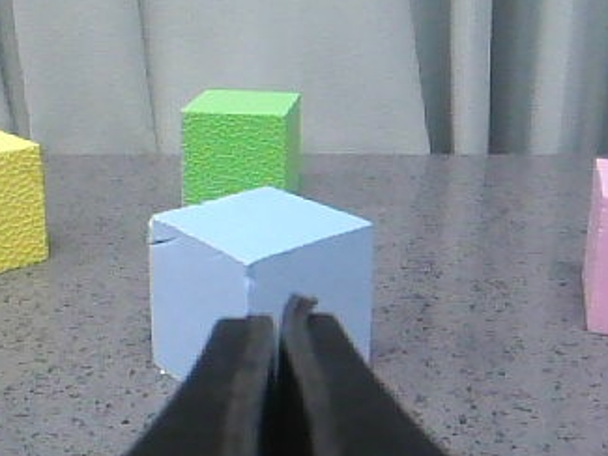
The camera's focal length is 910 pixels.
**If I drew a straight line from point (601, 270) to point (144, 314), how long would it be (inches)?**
about 7.5 in

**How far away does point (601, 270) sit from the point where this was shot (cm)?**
about 38.1 cm

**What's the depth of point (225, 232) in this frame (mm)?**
about 322 mm

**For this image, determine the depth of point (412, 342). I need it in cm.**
about 37.8 cm

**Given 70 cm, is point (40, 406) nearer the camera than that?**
yes

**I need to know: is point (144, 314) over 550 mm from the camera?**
no

